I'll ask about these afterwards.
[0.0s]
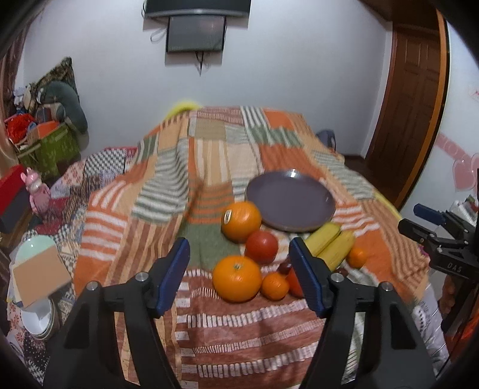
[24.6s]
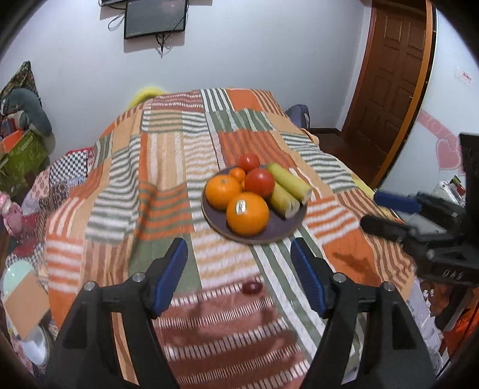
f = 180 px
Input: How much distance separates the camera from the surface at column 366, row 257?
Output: 0.255 m
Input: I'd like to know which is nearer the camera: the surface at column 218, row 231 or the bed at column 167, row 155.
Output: The surface at column 218, row 231
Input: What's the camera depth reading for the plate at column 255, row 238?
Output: 0.275 m
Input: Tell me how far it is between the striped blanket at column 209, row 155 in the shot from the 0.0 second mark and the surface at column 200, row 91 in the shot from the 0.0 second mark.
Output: 0.977 m
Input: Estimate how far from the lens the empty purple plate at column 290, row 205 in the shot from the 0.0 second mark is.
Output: 0.371 m
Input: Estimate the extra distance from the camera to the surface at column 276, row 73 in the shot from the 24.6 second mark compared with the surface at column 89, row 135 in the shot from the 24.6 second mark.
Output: 0.308 m
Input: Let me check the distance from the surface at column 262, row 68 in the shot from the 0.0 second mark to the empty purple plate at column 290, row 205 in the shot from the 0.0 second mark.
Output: 1.288 m
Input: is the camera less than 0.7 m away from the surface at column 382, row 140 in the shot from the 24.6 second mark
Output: No
